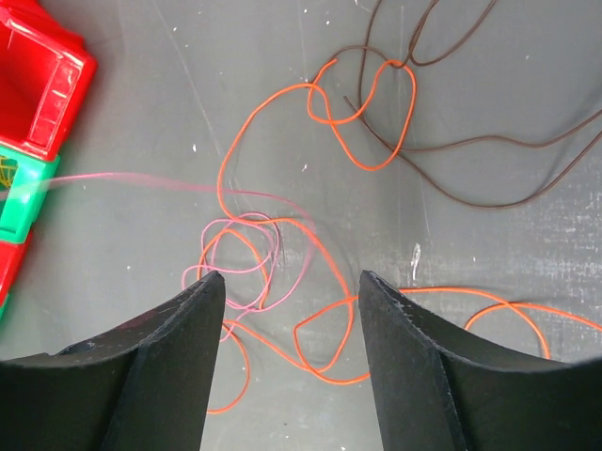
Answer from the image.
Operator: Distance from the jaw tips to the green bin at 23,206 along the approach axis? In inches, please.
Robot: 7.9 in
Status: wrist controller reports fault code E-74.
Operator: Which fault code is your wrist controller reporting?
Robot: My wrist controller is reporting fault code E-74.
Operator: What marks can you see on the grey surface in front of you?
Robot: It has scattered pale specks and some light scratches.
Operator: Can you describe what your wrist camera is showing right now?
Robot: I'm looking down at a grey, scuffed surface with orange, pink and brown cords lying in loose, tangled loops. Red and green plastic containers are partly visible at the upper left. Two dark gripper fingers come in from the bottom of the view.
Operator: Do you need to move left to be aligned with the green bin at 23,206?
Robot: yes
